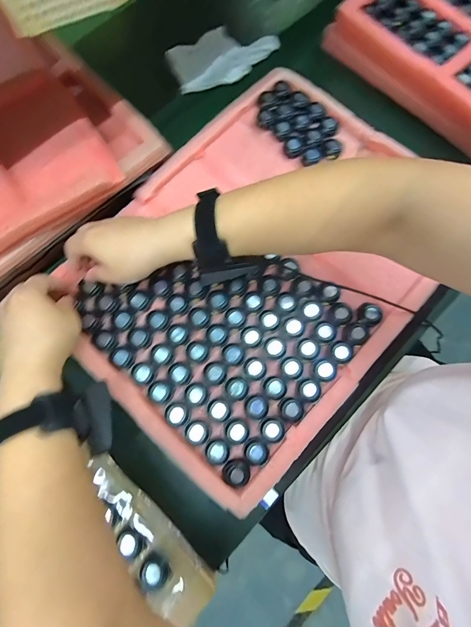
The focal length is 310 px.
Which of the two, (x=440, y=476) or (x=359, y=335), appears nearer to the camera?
(x=440, y=476)

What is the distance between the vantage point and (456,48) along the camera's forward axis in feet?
1.474

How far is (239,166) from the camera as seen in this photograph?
0.452 metres

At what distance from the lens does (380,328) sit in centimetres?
38.2

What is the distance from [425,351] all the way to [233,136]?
0.478 m

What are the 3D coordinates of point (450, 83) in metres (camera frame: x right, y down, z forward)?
(0.291, -0.312, 0.425)

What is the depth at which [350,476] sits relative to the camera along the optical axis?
0.986ft

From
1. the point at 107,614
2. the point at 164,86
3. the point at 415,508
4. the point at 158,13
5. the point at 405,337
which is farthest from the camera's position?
the point at 164,86

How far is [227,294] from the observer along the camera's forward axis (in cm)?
39.9

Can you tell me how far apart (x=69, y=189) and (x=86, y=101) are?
6.01 inches

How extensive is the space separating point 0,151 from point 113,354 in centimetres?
26.1

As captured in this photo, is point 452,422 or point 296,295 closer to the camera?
point 452,422

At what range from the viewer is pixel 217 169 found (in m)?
0.446

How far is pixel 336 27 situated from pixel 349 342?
489 millimetres

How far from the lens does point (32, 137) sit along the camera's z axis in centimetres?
36.2

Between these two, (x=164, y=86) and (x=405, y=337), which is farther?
(x=164, y=86)

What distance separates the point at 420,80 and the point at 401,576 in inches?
22.61

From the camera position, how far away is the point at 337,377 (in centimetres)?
37.3

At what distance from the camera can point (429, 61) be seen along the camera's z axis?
16.81 inches

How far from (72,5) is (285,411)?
40.9 centimetres

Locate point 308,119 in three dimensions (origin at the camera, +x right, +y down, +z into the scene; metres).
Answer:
(0.106, -0.282, 0.456)

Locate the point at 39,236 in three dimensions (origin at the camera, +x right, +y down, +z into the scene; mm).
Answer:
(-223, -88, 357)

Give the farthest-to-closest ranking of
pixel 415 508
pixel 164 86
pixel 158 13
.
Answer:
pixel 164 86
pixel 158 13
pixel 415 508
